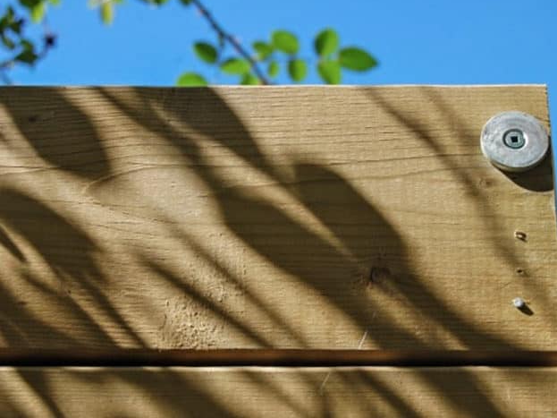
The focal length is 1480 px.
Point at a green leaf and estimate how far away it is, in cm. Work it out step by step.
Pixel: (357, 59)
Opposite edges: (340, 55), (376, 64)
Span in the image = sqrt((376 - 340)^2 + (64 - 55)^2) = 37 px
Physical span: about 2.3 cm
Depth = focal length * physical span / span in the image = 1480 * 2.3 / 37 = 92.0 cm
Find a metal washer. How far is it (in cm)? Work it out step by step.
Pixel: (511, 152)
Opposite edges: (480, 135), (548, 147)
Span in the image = sqrt((548 - 480)^2 + (147 - 135)^2) = 69 px
Physical span: about 2.9 cm
Depth = focal length * physical span / span in the image = 1480 * 2.9 / 69 = 62.2 cm
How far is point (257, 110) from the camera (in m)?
0.633
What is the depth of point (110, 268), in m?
0.612
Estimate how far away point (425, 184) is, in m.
0.621
